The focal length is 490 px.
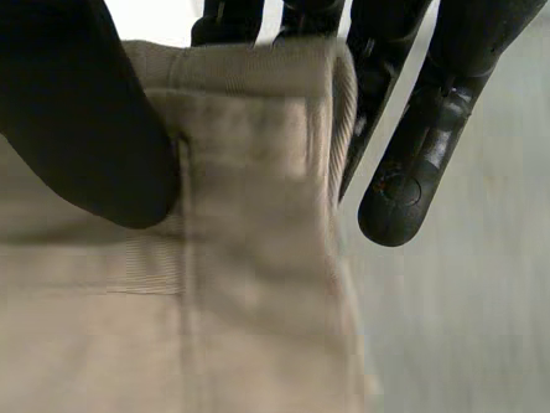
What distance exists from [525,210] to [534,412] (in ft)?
0.828

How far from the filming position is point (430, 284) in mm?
634

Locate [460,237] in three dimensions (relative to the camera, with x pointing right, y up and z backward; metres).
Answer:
(0.242, -0.041, -0.656)

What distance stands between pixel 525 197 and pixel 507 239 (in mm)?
67

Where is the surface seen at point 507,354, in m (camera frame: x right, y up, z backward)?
(0.267, -0.171, -0.572)

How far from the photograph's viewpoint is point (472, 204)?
67.7cm

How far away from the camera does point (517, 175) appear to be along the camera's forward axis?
0.683 metres

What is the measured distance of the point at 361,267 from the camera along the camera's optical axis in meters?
0.668

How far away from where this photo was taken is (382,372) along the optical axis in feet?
1.945

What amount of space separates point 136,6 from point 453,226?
478 millimetres

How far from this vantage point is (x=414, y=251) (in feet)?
2.168

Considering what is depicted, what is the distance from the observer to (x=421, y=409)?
561 millimetres

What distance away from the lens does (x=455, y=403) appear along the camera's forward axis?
21.93 inches

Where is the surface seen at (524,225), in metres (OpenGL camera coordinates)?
(0.319, -0.024, -0.645)

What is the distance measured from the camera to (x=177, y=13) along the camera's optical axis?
1.966 feet
